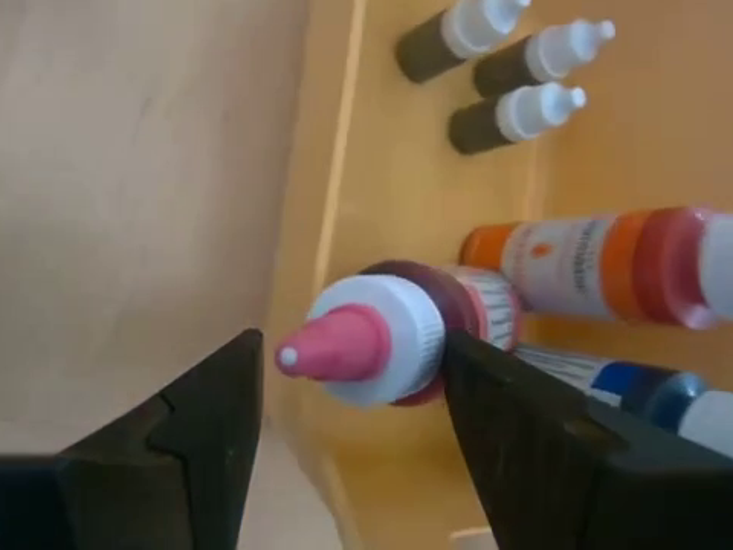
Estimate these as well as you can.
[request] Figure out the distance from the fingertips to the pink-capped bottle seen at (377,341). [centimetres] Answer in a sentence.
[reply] The pink-capped bottle seen at (377,341) is 1.8 centimeters away.
